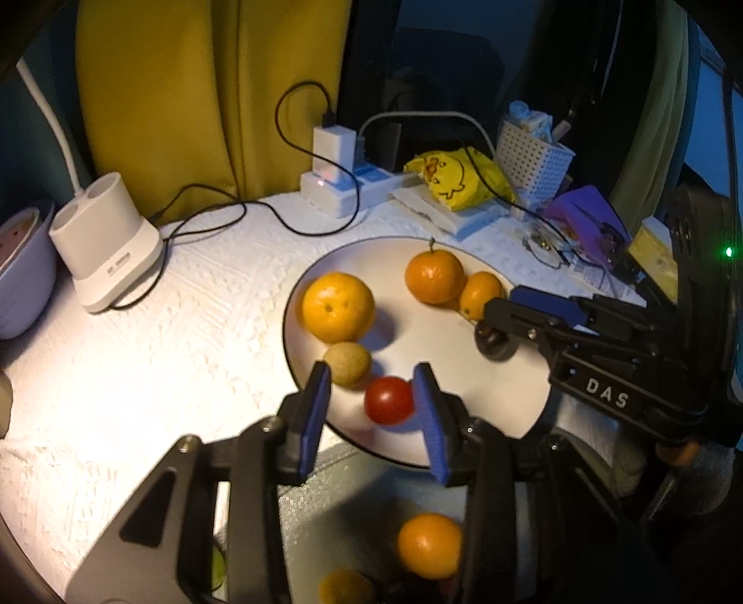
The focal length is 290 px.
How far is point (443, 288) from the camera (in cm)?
19.2
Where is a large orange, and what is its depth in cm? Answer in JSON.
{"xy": [338, 307], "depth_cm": 15.4}
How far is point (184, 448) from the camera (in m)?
0.060
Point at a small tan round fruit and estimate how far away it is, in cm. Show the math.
Location: (347, 370)
Edge pixels: (341, 342), (357, 384)
Apparent span = sqrt((357 - 341)**2 + (384 - 342)**2) = 45 px
Physical span ~ 2.4 cm
Depth = focal length * physical span / apparent span = 290 * 2.4 / 45 = 15.5 cm
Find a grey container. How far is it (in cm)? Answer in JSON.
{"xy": [335, 488], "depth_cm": 12.3}
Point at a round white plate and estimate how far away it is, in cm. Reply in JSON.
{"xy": [446, 344], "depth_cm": 19.1}
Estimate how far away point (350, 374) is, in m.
0.146
